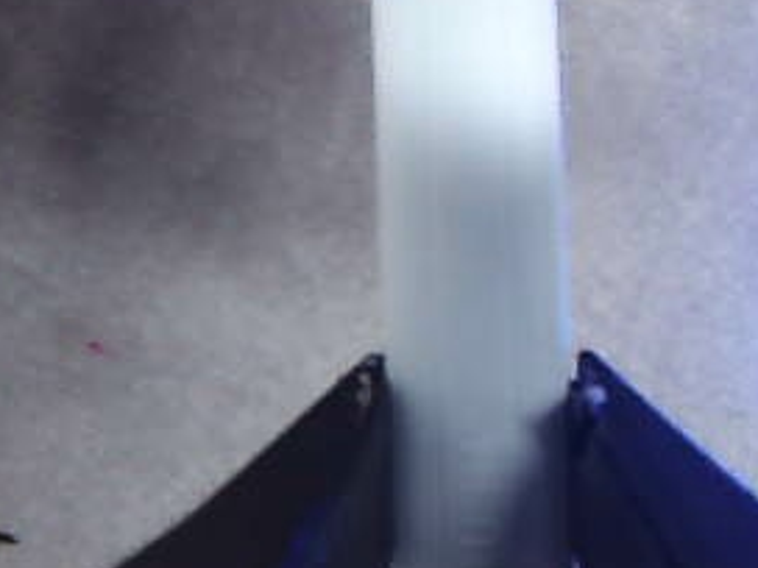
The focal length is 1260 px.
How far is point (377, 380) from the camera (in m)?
0.12
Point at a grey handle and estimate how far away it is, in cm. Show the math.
Location: (461, 143)
Edges: (377, 142), (561, 135)
Apparent size = √((561 − 377)² + (142 − 135)²) = 184 px
Physical size ≈ 1.7 cm
Distance = focal length × physical size / apparent size = 1260 × 1.7 / 184 = 11.6 cm
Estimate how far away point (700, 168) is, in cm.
24.7
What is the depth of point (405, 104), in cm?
11.4
